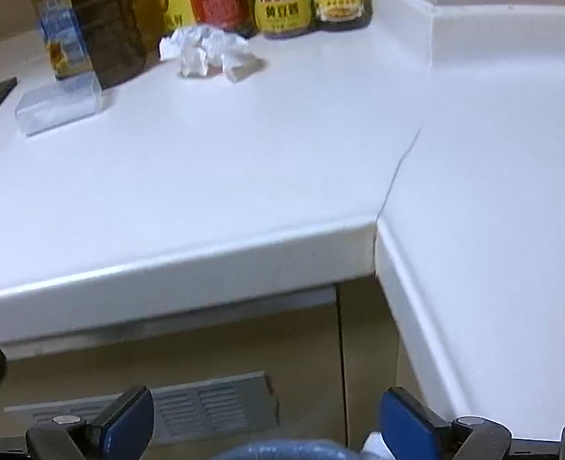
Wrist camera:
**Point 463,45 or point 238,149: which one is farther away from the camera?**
Point 463,45

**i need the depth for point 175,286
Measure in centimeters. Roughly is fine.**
28 cm

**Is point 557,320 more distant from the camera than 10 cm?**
Yes

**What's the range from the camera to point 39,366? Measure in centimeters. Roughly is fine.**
34 cm

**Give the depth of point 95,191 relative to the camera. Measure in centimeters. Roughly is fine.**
35 cm

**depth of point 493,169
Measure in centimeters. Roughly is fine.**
30 cm

